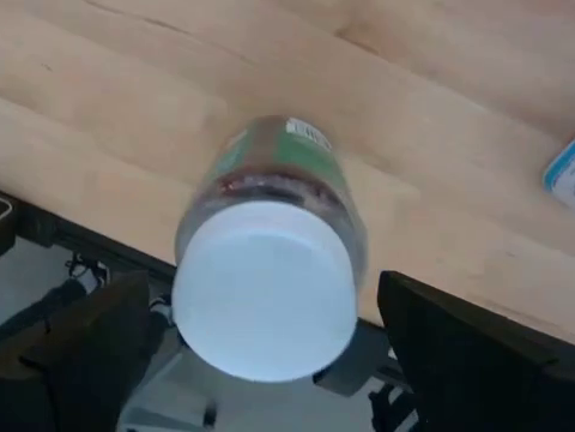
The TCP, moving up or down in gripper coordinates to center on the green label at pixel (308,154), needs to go 3.0 cm up.
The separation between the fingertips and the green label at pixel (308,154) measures 4.9 cm.
